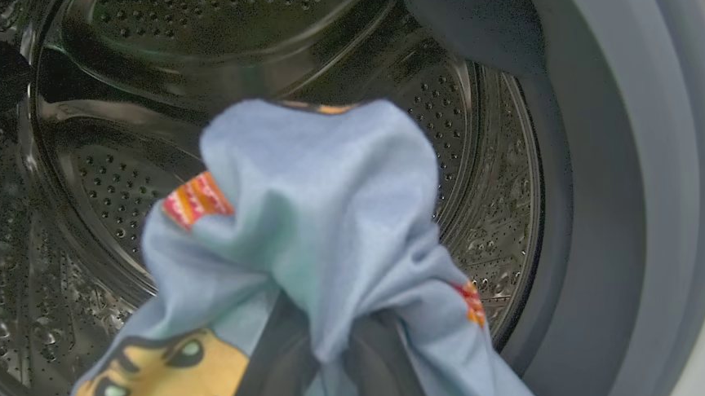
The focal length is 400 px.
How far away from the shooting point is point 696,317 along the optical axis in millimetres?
112

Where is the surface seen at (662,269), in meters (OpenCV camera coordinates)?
(0.087, 0.020, 0.113)

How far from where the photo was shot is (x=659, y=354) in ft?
0.394

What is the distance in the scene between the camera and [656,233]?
0.111 metres

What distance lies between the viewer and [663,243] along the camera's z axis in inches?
4.34

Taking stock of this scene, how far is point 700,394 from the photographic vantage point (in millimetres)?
124

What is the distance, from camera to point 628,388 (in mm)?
130

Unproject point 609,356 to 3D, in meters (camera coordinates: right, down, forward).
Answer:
(0.087, 0.054, 0.136)

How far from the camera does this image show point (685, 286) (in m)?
0.110

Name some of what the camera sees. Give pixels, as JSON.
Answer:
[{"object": "steel drum", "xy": [210, 9]}, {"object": "grey-blue gasket", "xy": [603, 197]}, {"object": "light blue bear-print garment", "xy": [325, 188]}]

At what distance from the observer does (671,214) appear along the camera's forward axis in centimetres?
10.6
